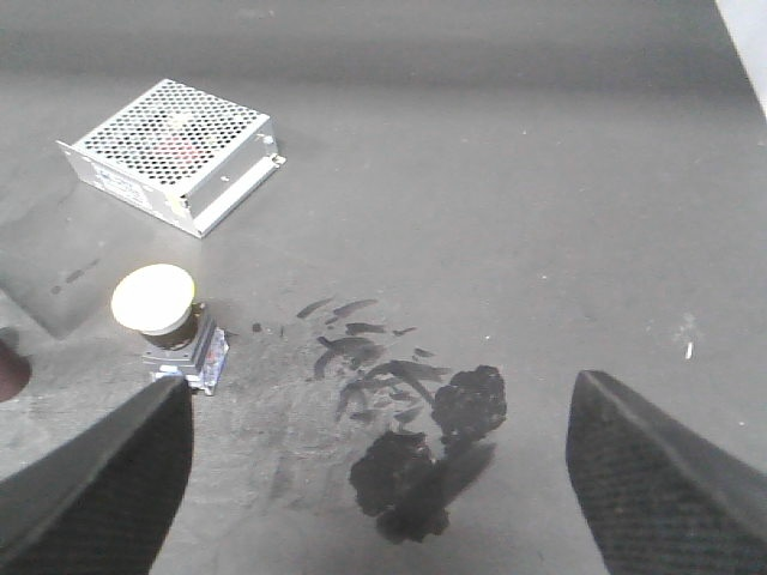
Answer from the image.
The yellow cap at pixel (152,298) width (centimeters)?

3.9 centimeters

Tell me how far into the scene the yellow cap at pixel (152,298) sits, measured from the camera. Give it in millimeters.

296 millimeters

